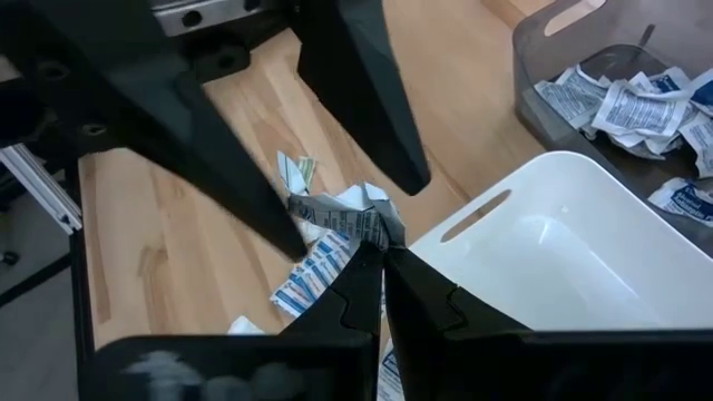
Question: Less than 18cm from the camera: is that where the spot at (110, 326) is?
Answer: no

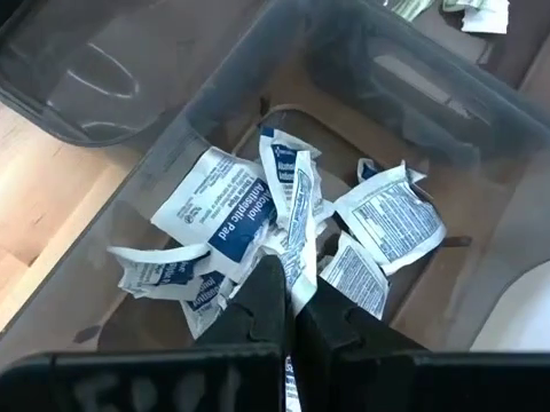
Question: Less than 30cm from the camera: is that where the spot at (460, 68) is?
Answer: yes

